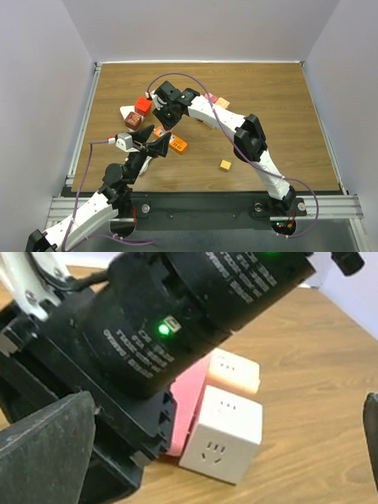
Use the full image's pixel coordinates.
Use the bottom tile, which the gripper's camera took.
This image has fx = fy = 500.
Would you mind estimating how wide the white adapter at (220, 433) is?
Approx. 6 centimetres

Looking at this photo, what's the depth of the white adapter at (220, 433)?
Approx. 43 centimetres

